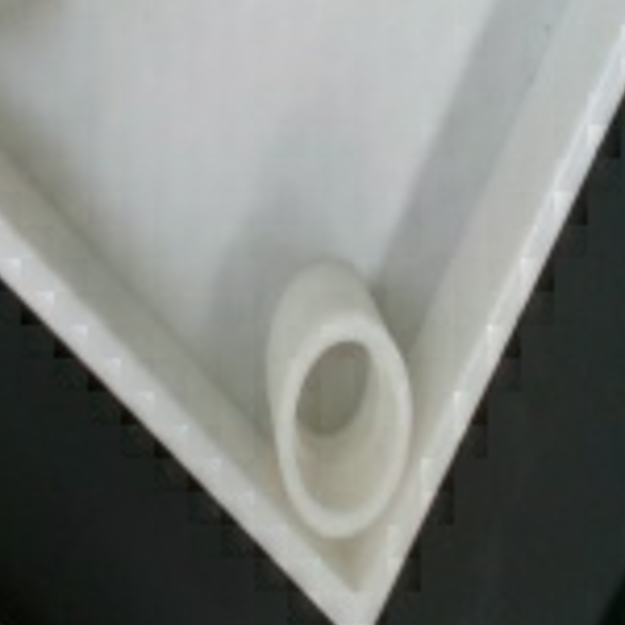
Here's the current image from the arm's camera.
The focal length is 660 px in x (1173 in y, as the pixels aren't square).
At which pixel can you see a round socket, and how far away, in cm? (339, 397), 18.4cm
how far between the spot at (310, 302) and the spot at (377, 239)
(Unit: cm) approximately 2.6cm
Depth of the panel @ (289, 143) from the viewer, in cm? approximately 17.1cm
